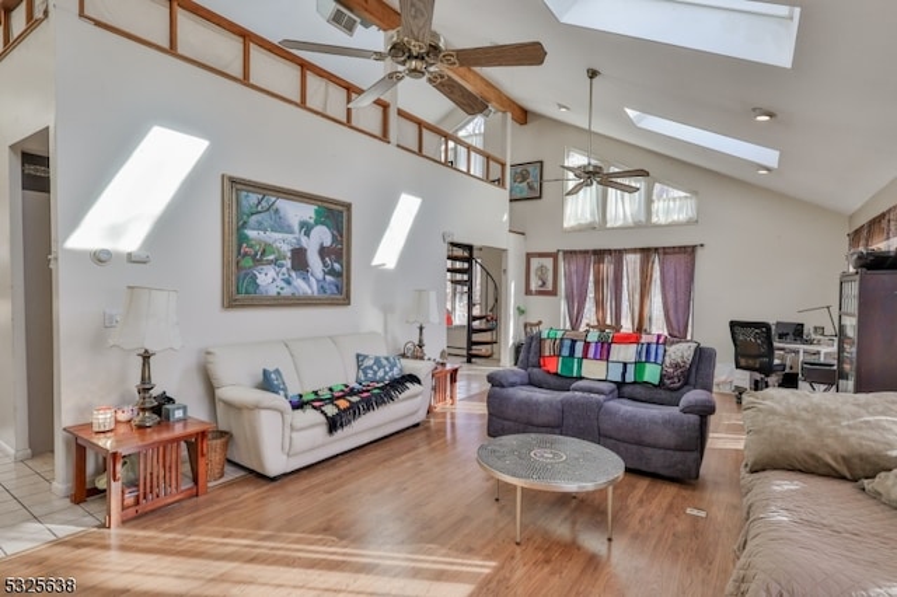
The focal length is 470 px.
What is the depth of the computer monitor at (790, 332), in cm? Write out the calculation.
Edge pixels: (773, 330), (804, 332)
Physical size ≈ 39.7 cm
Size in pixels = √((804 - 773)² + (332 - 330)²) = 31 px
Depth = focal length × physical size / size in pixels = 470 × 39.7 / 31 = 601.9 cm
